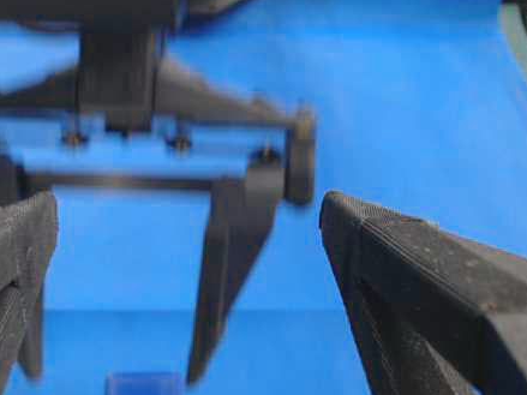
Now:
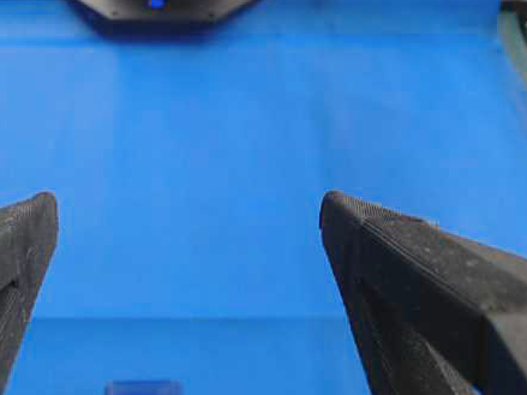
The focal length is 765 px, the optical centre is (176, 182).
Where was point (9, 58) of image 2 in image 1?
[8, 50]
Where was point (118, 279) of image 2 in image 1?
[118, 271]
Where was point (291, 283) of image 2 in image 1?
[292, 276]
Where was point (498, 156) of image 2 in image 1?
[500, 149]
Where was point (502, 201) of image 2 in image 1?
[503, 193]
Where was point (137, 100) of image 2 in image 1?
hidden
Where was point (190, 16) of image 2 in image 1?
[190, 8]
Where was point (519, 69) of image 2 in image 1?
[520, 61]
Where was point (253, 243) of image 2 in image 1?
hidden
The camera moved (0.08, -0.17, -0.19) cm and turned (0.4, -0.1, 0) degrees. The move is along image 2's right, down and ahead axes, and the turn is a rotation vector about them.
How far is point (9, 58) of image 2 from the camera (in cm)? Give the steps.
In image 1: (8, 50)
Lens distortion: small
Corrected for the turn = (8, 50) rotated by (-0.4, 0.1, 0) degrees = (10, 56)
Shift in y = 56 - 58 = -2 px, too small to triangulate
Depth ~ 60.4 cm
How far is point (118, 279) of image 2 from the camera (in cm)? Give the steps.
In image 1: (118, 271)
Lens distortion: small
Corrected for the turn = (118, 271) rotated by (-0.4, 0.1, 0) degrees = (119, 276)
Shift in y = 276 - 279 = -3 px, too small to triangulate
Depth ~ 46.6 cm
